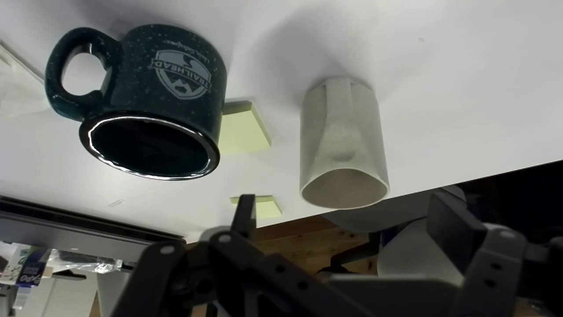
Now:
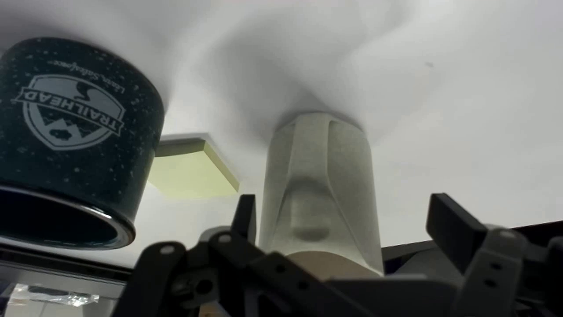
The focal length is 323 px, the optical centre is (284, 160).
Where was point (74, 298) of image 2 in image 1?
[100, 266]
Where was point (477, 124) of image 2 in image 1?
[456, 84]
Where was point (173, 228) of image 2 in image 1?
[207, 186]
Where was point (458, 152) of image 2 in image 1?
[443, 107]
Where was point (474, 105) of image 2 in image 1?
[454, 69]
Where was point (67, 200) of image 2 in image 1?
[190, 131]
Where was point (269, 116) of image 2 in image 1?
[304, 81]
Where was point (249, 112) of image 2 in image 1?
[289, 78]
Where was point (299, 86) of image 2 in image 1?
[328, 57]
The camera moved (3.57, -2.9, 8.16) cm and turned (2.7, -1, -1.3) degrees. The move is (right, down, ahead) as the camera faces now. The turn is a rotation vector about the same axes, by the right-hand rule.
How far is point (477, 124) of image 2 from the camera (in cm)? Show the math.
Match in image 1: (456, 84)
Lens distortion: small
Corrected for the turn = (456, 84) rotated by (-2.7, 1, 1.3) degrees = (463, 103)
Disparity in y = 103 - 124 = -21 px
Pixels from centre = 103 - 160 = -57 px
Depth = (focal length * move down - pixels from centre * move ahead) / disparity = (323 * (-2.9) - (-57) * 8.16) / (-21) = (-936.7 - (-465.12)) / (-21) = -471.58 / (-21) = 22.5 cm
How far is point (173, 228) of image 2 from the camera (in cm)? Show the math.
Match in image 1: (207, 186)
Lens distortion: small
Corrected for the turn = (207, 186) rotated by (-2.7, 1, 1.3) degrees = (212, 200)
Disparity in x = 212 - 173 = 39 px
Pixels from centre = 212 - 284 = -72 px
Depth = (focal length * move right - pixels from centre * move ahead) / disparity = (323 * 3.57 - (-72) * 8.16) / 39 = (1153.11 - (-587.52)) / 39 = 1740.63 / 39 = 44.6 cm
